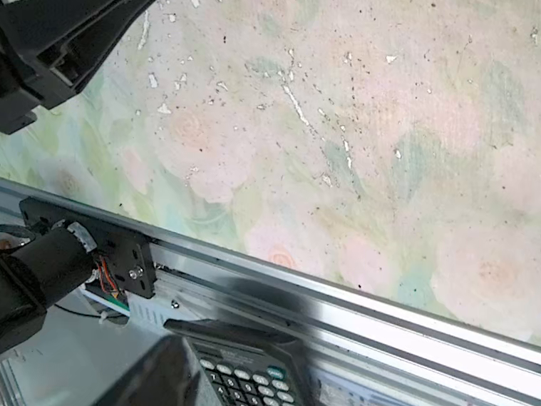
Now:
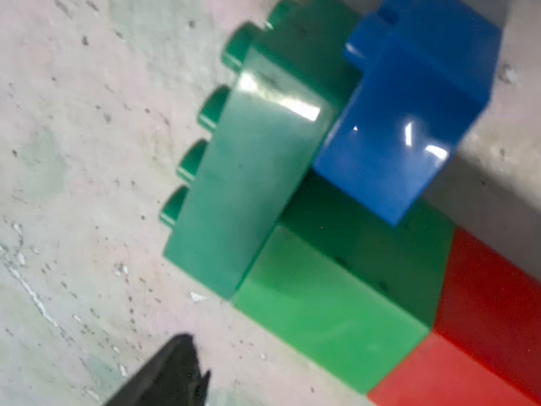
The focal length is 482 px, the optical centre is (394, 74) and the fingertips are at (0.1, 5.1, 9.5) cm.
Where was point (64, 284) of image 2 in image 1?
[315, 85]
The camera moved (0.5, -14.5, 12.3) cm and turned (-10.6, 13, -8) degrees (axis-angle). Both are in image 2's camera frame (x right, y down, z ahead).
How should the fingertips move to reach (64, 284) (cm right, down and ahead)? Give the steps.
In image 1: (315, 85)
Lens distortion: small
Corrected for the turn = (315, 85) rotated by (10.6, -13, 8) degrees = (200, -28)
Parallax in y = -28 - 284 = -312 px
Pixels from centre = -28 - 74 = -102 px
Depth = (focal length * move down - pixels from centre * move ahead) / parallax = (482 * (-14.5) - (-102) * 12.3) / (-312) = (-6989 - (-1254.6)) / (-312) = -5734.4 / (-312) = 18.4 cm
Right of the camera ~ -12.7 cm
Down from the camera ~ 7.5 cm
From the fingertips = (right, down, depth) - fingertips = (-12.7, 7.5, 18.4) - (0.1, 5.1, 9.5) = (-12.8, 2.4, 8.9) cm
If I closed now, would that point be between the fingertips? no
